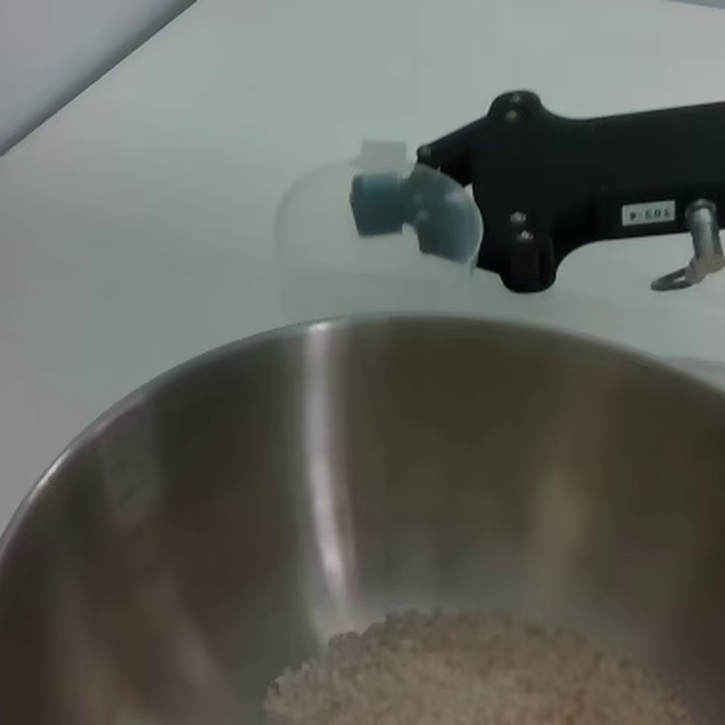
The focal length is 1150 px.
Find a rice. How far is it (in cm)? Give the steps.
Location: (416, 669)
Endpoints: (298, 669), (642, 669)
Size in the image = 642 - 298 = 344 px
Physical size ≈ 9.8 cm
Distance = focal length × physical size / size in the image = 1150 × 9.8 / 344 = 32.8 cm
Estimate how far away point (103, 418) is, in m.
0.300
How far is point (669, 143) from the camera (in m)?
0.393
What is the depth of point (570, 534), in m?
0.344
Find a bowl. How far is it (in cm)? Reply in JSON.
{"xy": [329, 477], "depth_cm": 34.5}
